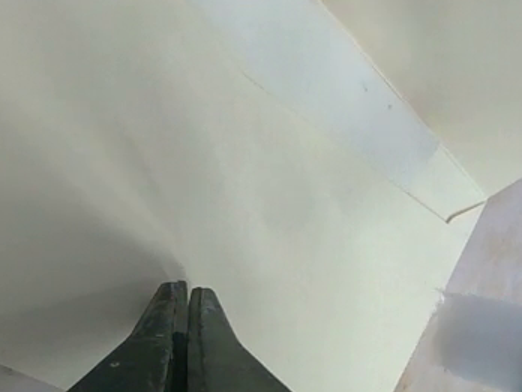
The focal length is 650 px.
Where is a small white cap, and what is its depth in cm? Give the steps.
Position in the image: (489, 329)
Opposite edges: (478, 382), (494, 300)
Size in pixels = √((494 - 478)² + (382 - 300)²) = 84 px
Physical size ≈ 1.7 cm
Depth = focal length · physical size / size in pixels = 650 · 1.7 / 84 = 13.2 cm
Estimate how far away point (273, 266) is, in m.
0.17
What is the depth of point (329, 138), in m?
0.17
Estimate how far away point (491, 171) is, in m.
0.21
